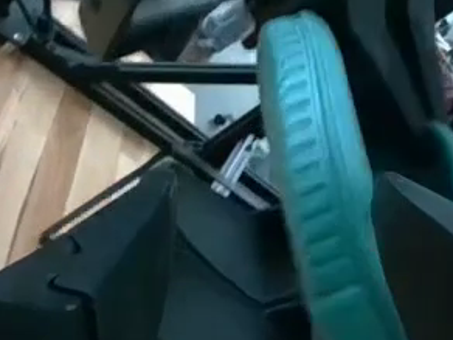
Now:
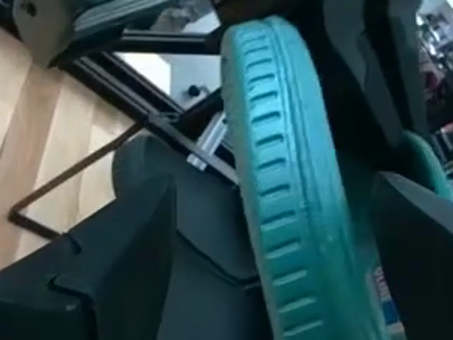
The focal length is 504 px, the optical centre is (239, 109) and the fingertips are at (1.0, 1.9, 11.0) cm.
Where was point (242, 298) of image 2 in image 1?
[264, 323]
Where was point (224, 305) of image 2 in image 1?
[245, 329]
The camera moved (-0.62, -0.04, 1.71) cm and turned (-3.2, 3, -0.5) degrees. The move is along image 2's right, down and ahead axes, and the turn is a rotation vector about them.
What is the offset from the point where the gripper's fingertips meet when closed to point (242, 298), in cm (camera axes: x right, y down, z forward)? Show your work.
Same point in image 1: (264, 323)
Lens distortion: small
Corrected for the turn = (264, 323) rotated by (3.2, -3, 0.5) degrees = (236, 290)
Shift in y = 290 - 298 = -8 px, too small to triangulate
Depth: about 35.4 cm
Right of the camera = (x - centre x) * depth / focal length = (242 - 239) * 35.4 / 504 = 0.2 cm
Down from the camera = (y - centre y) * depth / focal length = (298 - 109) * 35.4 / 504 = 13.3 cm
Offset = (right, down, depth) - fingertips = (0.2, 13.3, 35.4) - (1.0, 1.9, 11.0) = (-0.8, 11.4, 24.4) cm
Would closing now pinch that exact spot? no
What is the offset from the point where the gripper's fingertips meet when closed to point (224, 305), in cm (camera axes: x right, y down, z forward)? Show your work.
Same point in image 1: (245, 329)
Lens distortion: small, but there's too little parallax to triangulate reliably
Depth: about 33.4 cm
Right of the camera = (x - centre x) * depth / focal length = (224 - 239) * 33.4 / 504 = -1.0 cm
Down from the camera = (y - centre y) * depth / focal length = (305 - 109) * 33.4 / 504 = 13.0 cm
Offset = (right, down, depth) - fingertips = (-1.0, 13.0, 33.4) - (1.0, 1.9, 11.0) = (-2.0, 11.1, 22.4) cm
Would closing now pinch that exact spot? no
